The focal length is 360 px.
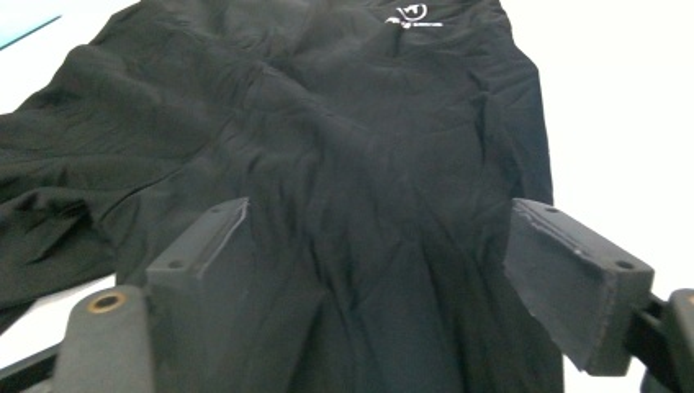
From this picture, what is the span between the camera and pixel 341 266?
0.165m

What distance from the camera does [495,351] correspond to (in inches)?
5.31

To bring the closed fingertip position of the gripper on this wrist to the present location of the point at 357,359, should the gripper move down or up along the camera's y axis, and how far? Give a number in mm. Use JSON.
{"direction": "down", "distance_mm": 58}

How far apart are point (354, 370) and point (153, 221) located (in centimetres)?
12.0

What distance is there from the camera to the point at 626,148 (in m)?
0.195

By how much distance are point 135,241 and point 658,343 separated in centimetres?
19.1

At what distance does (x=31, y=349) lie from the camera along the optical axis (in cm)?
16.0

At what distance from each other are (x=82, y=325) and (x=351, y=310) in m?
0.110

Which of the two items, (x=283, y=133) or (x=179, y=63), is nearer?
(x=283, y=133)

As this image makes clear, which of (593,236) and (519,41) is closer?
(593,236)

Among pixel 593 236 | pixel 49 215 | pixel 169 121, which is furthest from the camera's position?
pixel 169 121

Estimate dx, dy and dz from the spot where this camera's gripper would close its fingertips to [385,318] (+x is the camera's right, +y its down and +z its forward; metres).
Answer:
(0.007, 0.045, 0.036)

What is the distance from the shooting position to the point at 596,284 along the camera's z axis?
0.221 ft

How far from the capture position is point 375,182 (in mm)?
191

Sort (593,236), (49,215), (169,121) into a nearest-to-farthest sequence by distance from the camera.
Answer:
1. (593,236)
2. (49,215)
3. (169,121)

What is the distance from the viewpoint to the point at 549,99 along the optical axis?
225 millimetres

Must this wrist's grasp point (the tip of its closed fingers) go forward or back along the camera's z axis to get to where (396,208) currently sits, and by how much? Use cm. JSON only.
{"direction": "forward", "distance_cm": 6.8}

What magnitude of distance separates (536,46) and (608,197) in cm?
13.6

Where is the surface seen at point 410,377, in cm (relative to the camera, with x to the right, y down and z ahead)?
(2.4, 6.9, 13.4)

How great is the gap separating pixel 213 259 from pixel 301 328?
91 millimetres

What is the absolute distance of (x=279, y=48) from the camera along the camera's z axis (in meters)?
0.275

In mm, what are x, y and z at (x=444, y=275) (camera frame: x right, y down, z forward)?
(43, 35, 155)

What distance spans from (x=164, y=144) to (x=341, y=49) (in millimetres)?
140

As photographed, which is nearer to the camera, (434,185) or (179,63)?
(434,185)

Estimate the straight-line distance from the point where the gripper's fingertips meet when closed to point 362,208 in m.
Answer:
0.070

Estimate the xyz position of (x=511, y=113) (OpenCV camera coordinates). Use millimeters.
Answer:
(93, -46, 199)

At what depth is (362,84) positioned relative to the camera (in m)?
0.242
